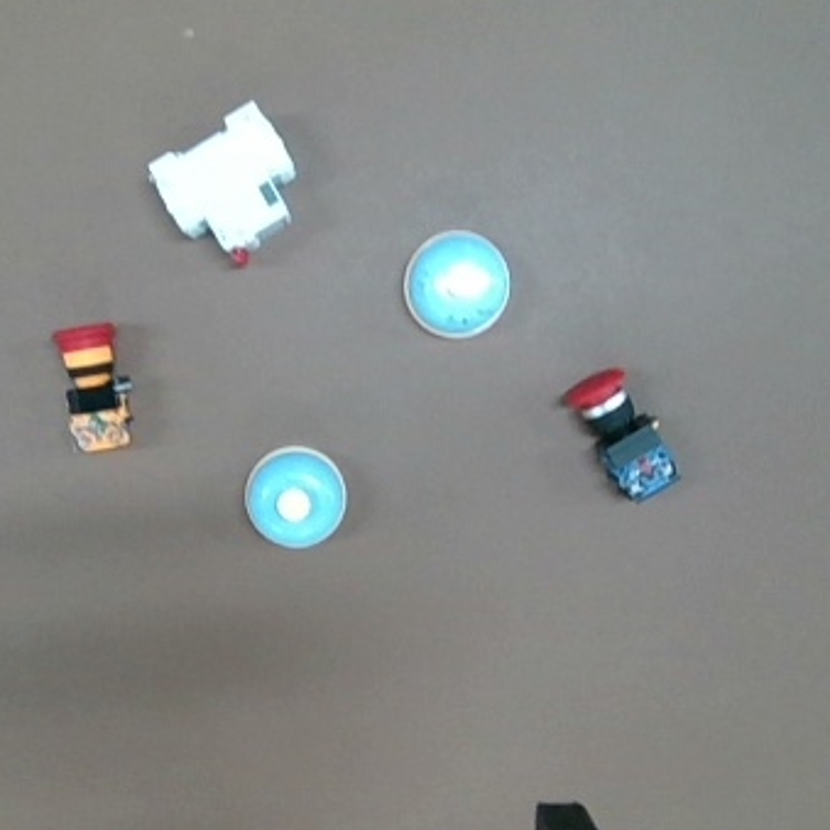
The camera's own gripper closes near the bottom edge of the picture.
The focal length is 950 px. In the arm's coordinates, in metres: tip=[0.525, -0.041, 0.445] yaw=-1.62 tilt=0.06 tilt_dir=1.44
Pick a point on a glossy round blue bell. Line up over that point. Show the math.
Glossy round blue bell: pixel (456, 272)
Where the gripper would land: (335, 499)
Error right in the picture ≈ 0.072 m
Error up in the picture ≈ 0.135 m
Picture right, in the arm's axes = (cos(yaw), sin(yaw)) = (cos(-1.62), sin(-1.62)) = (-0.049, -0.999)
Picture up, in the arm's axes = (-sin(yaw), cos(yaw)) = (0.999, -0.049)
Move = error right · picture right + error up · picture up = 0.072 · (-0.049, -0.999) + 0.135 · (0.999, -0.049) = (0.131, -0.079) m
Goal = tip + move = (0.525, -0.041) + (0.131, -0.079) = (0.656, -0.120) m
Distance to move = √(0.131² + (-0.079)²) = 0.153 m
Lined up before moving (within 0.02 m)? 0.153 ≥ 0.02, so no
